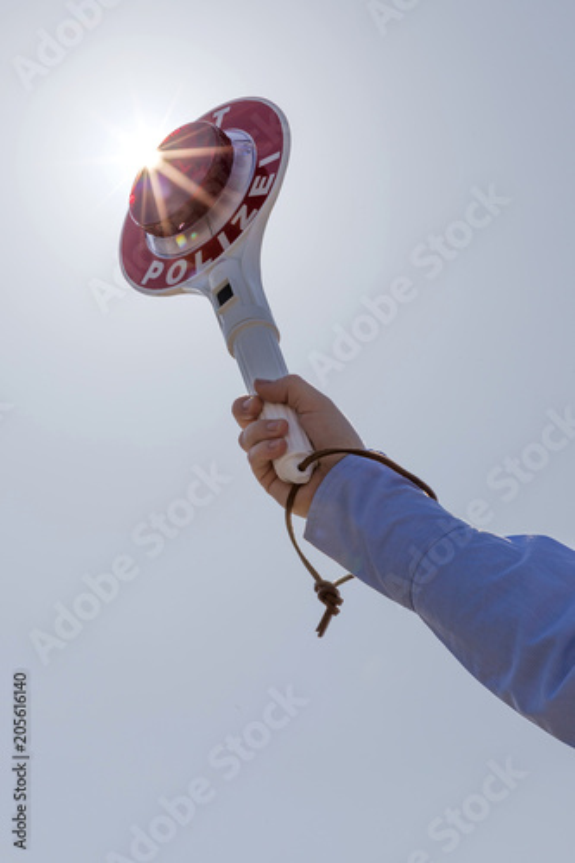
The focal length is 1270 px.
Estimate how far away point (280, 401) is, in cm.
88.3
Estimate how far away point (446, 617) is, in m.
0.701
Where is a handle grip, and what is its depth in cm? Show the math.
Pixel: (273, 368)
Endpoints: (249, 327), (303, 482)
Apparent size = √((303 − 249)² + (482 − 327)²) = 164 px
Real size ≈ 12.0 cm
Depth = focal length × real size ÷ apparent size = 1270 × 12.0 ÷ 164 = 92.9 cm
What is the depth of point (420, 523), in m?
0.731
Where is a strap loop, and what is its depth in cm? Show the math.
Pixel: (322, 584)
Endpoints: (318, 636), (365, 449)
Apparent size = √((365 − 318)² + (636 − 449)²) = 193 px
Real size ≈ 12.8 cm
Depth = focal length × real size ÷ apparent size = 1270 × 12.8 ÷ 193 = 84.2 cm
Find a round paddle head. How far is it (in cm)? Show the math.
Pixel: (204, 195)
Endpoints: (135, 287), (273, 106)
Apparent size = √((273 − 135)² + (287 − 106)²) = 228 px
Real size ≈ 18.1 cm
Depth = focal length × real size ÷ apparent size = 1270 × 18.1 ÷ 228 = 100.8 cm
